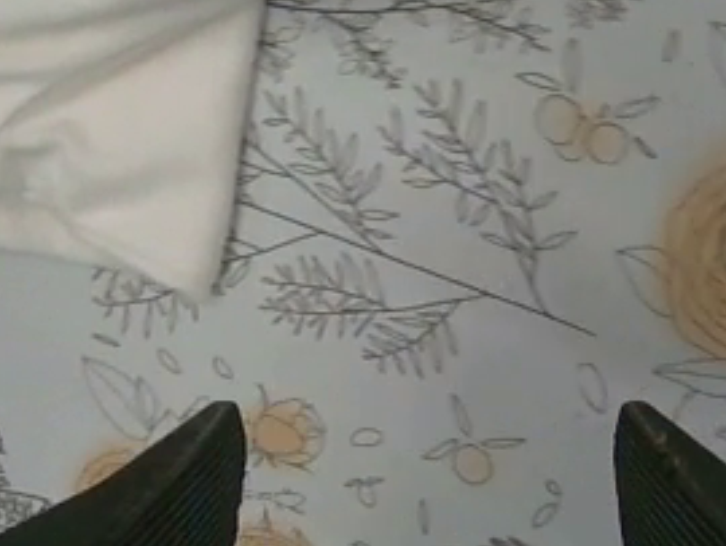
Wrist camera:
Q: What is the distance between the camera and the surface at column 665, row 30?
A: 0.192 metres or so.
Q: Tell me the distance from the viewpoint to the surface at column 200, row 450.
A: Roughly 0.124 metres.
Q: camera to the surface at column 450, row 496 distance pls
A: 0.233 metres or so.
